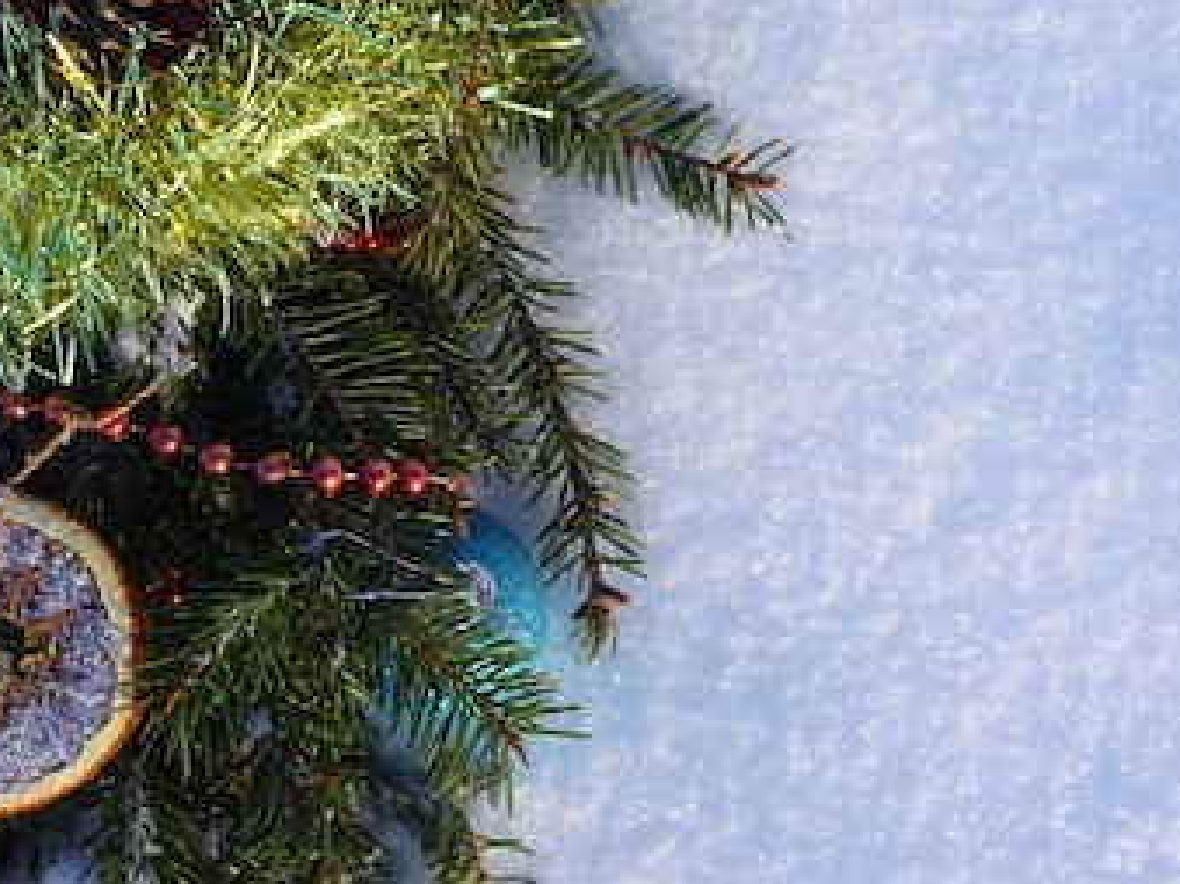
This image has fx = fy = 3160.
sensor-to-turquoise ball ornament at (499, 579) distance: 33.2 in
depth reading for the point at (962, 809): 35.0 in
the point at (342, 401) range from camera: 31.9 in
